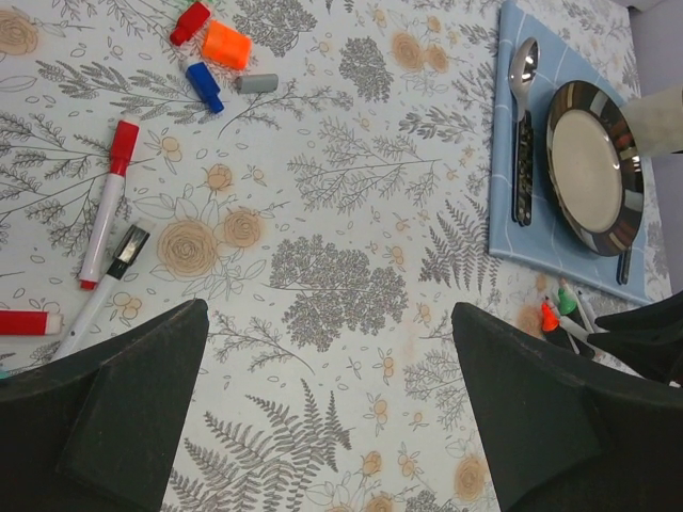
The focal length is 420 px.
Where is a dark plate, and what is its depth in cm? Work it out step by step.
Location: (608, 235)
Edges: (568, 84), (621, 251)
Span in pixels = √((621 - 568)² + (251 - 84)²) = 175 px
True span ≈ 21.9 cm
Distance = focal length × true span / span in pixels = 420 × 21.9 / 175 = 52.6 cm
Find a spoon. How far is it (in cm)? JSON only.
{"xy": [525, 63], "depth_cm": 46.8}
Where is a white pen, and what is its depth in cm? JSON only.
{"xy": [136, 237], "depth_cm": 25.4}
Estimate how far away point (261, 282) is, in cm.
30.4
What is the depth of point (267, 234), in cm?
31.0
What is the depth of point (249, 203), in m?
0.305
